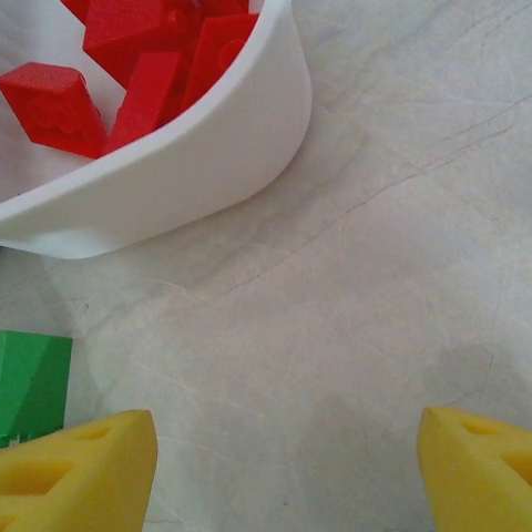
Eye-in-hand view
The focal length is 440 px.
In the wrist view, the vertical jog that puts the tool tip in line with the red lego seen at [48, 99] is 2 in up.
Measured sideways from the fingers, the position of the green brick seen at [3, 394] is 4 in left.
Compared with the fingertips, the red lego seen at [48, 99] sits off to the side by 4 in left.
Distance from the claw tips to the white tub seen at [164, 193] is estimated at 3 in.
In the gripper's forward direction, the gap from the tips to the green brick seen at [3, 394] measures 2 in.
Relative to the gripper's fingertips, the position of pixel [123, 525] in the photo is lower.
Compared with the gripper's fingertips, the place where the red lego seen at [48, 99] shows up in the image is higher.
